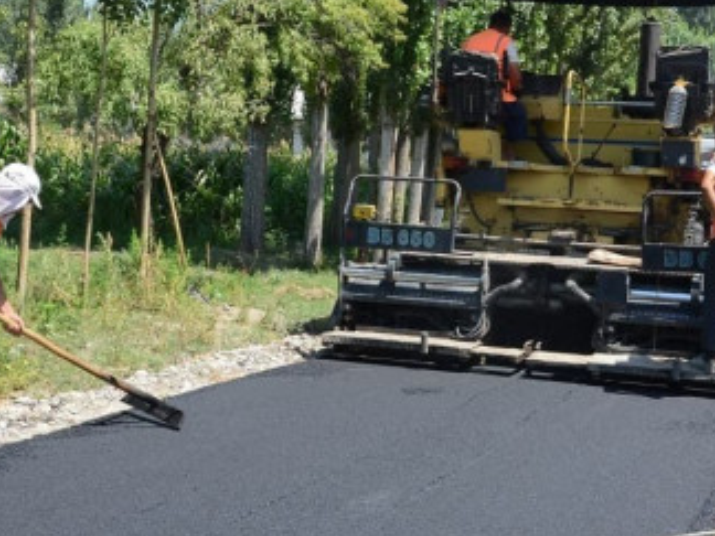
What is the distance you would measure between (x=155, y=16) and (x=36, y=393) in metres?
4.10

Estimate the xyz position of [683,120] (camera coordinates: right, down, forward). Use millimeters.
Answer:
(2114, -964, 7995)

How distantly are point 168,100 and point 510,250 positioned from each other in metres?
6.67

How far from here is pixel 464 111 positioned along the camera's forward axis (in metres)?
8.48

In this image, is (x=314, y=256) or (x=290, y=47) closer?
(x=290, y=47)

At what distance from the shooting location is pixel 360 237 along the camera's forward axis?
8.28 meters

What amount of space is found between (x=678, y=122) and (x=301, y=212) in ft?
40.5

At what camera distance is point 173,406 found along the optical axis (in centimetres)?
637

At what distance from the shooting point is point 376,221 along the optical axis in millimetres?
8337

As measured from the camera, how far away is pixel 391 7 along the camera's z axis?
1345cm

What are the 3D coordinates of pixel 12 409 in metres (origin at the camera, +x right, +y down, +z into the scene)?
(-1.74, 0.72, 6.59)

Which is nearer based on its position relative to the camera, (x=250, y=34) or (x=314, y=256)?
(x=250, y=34)

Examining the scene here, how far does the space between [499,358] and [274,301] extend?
3.97 metres

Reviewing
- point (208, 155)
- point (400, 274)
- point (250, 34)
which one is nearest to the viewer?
point (400, 274)

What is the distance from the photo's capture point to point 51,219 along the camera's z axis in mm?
18871

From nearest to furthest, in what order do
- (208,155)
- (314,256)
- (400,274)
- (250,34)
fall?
(400,274)
(250,34)
(314,256)
(208,155)

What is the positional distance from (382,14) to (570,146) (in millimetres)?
5290

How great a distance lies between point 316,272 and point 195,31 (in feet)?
10.7

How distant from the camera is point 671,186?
8.36 meters

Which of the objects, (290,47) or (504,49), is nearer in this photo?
(504,49)

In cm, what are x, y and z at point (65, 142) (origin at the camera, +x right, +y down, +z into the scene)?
(-530, -230, 2362)

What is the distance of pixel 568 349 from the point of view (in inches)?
323

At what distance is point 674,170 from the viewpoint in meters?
8.26
